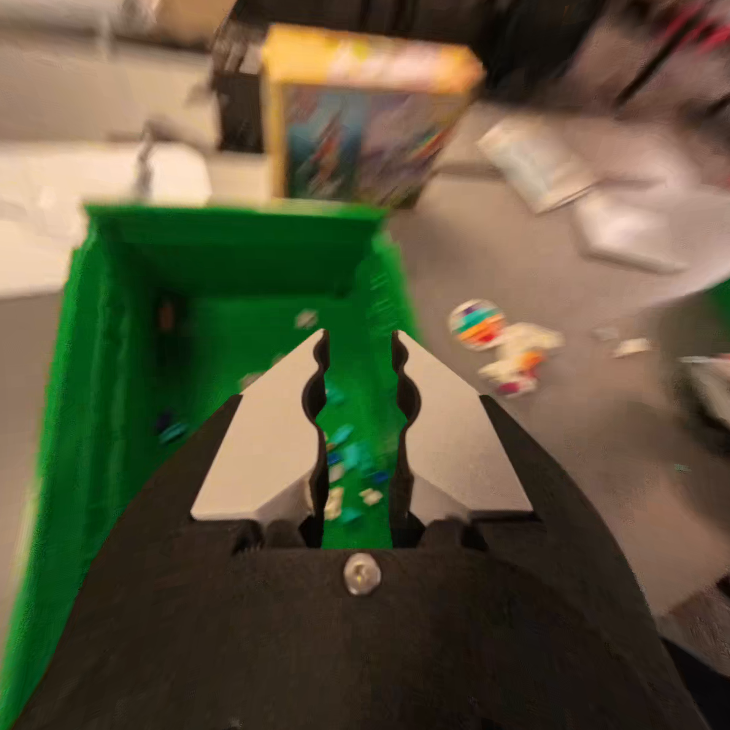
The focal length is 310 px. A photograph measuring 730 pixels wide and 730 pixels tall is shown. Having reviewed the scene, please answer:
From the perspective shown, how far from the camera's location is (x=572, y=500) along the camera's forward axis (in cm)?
6.6

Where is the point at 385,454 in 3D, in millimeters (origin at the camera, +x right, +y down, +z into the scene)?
(18, 80, 273)

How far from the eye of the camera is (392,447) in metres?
0.257

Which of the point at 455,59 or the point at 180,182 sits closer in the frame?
the point at 455,59

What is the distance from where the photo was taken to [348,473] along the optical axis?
271 mm

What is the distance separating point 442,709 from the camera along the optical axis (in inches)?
1.49

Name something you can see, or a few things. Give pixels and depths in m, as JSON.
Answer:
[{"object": "green bin", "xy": [237, 256], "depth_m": 0.260}, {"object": "lego model", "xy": [501, 347], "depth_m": 0.368}, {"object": "yellow-edged lego box", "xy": [363, 130], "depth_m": 0.291}, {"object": "grey bench", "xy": [456, 243], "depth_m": 0.418}]

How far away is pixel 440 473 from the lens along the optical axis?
71mm

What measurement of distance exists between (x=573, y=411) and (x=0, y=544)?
20.31 inches

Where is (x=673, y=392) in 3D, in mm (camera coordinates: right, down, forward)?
(415, 37, 412)

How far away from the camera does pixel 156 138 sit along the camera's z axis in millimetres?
358

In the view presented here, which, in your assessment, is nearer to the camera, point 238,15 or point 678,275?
point 678,275

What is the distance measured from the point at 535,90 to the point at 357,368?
3330 mm

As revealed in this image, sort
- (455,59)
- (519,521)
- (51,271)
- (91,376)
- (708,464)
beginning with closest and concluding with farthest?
1. (519,521)
2. (91,376)
3. (51,271)
4. (455,59)
5. (708,464)

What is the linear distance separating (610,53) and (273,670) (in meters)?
5.137

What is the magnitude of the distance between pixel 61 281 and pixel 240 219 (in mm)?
184

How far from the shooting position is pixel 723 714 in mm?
268

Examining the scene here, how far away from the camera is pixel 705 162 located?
2.713m
